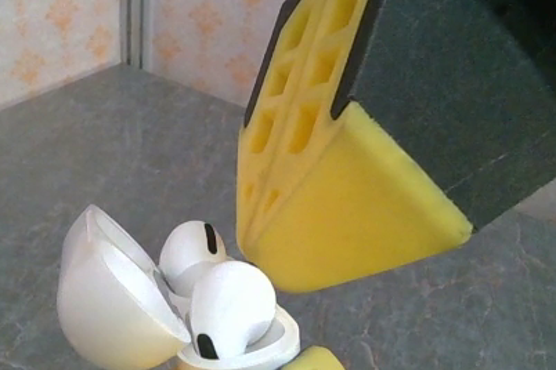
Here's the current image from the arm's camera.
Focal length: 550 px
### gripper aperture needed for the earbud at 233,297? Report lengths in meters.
0.014 m

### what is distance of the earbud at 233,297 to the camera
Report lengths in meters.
0.089 m

